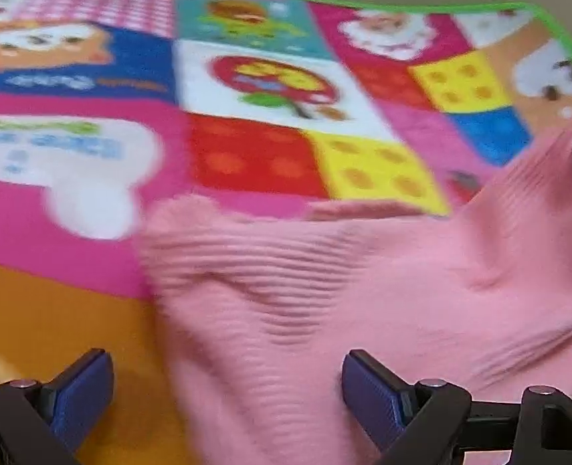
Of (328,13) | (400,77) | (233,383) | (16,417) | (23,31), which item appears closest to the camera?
(16,417)

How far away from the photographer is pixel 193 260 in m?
0.16

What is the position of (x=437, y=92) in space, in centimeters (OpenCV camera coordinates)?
(17.9, -16.2, 55.1)

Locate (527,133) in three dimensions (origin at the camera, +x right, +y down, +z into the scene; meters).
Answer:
(0.269, -0.108, 0.501)

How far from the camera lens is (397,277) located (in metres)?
0.18

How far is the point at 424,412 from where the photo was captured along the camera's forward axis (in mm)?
90

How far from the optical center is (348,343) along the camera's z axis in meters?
0.17

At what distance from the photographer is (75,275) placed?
195mm

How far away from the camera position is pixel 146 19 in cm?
53.7

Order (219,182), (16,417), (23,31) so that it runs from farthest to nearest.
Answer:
(23,31) → (219,182) → (16,417)

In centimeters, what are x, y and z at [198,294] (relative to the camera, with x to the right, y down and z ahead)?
(-2.8, 2.0, 15.8)

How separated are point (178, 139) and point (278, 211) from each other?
85mm

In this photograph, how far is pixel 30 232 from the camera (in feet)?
0.66

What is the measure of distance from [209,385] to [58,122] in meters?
0.22

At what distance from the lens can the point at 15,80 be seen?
33.8 centimetres

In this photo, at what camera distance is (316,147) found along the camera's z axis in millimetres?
366

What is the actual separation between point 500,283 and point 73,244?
0.602ft

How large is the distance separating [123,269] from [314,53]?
44.5 centimetres

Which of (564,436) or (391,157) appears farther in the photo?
(391,157)

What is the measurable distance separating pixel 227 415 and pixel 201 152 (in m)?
0.21

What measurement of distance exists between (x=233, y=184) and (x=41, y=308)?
151 mm

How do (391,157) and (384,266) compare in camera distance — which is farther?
(391,157)

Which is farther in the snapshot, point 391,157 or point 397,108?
point 397,108
